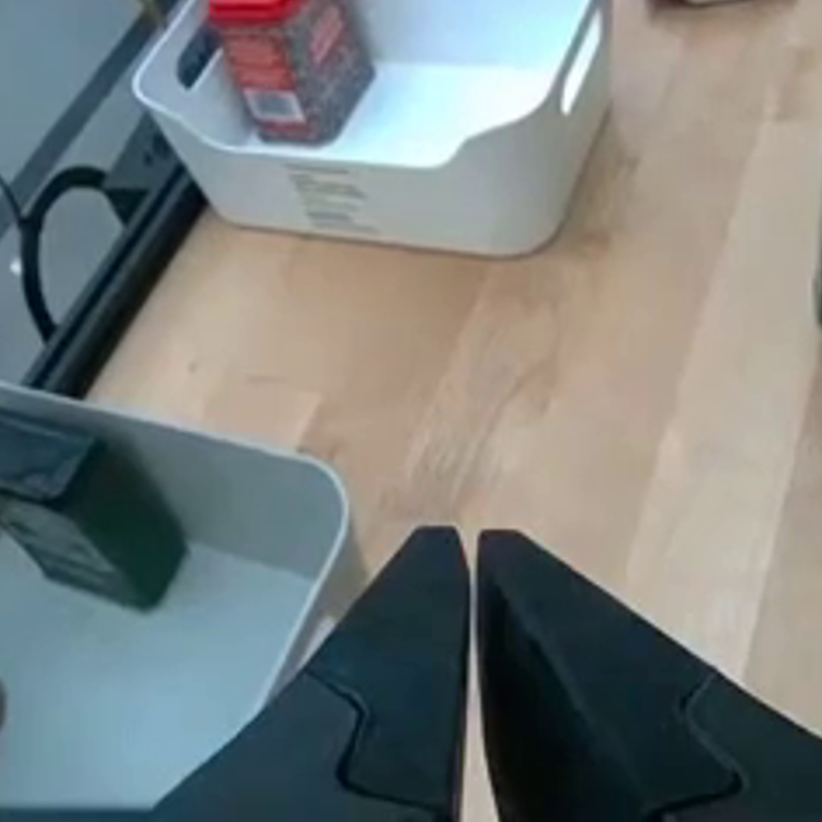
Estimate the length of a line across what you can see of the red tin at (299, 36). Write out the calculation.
Actual span ≈ 6.7 cm
Opposite edges: (227, 58), (354, 20)
Span in pixels = √((354 - 227)² + (58 - 20)²) = 133 px
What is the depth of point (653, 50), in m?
0.56
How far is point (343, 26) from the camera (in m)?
0.56
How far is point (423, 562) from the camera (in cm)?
9.6
